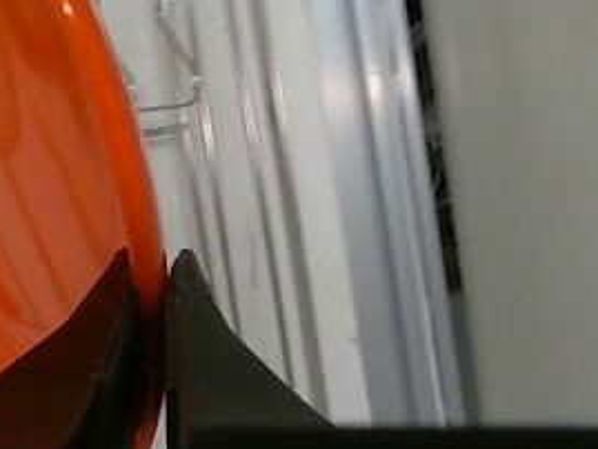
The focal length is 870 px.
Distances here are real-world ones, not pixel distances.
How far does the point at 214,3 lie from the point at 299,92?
0.067 m

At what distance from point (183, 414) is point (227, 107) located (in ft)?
1.262

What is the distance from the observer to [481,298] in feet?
1.852

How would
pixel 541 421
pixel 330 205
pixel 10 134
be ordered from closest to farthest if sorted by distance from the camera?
pixel 10 134
pixel 330 205
pixel 541 421

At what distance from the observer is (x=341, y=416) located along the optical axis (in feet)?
1.651

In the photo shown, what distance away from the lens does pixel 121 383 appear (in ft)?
0.289

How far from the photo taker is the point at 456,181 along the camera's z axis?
562 mm

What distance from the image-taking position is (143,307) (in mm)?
113

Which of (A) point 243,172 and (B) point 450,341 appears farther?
(B) point 450,341

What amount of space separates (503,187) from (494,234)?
0.104 ft

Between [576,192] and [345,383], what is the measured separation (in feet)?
0.529

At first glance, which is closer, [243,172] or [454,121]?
[243,172]

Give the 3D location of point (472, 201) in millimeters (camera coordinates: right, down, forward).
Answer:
(105, -15, 552)

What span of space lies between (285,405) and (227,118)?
381 millimetres

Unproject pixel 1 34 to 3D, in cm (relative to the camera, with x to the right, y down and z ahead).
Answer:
(-6.4, -4.1, 18.0)

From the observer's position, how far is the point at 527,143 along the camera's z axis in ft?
1.619

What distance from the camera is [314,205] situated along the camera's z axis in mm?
483

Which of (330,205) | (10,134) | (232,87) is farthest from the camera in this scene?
(330,205)

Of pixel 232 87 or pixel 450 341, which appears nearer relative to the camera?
pixel 232 87

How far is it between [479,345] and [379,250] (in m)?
0.100

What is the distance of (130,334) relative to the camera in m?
0.103

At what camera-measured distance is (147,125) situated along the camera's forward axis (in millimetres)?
439

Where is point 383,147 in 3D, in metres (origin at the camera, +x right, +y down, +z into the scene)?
(0.049, -0.046, 0.528)
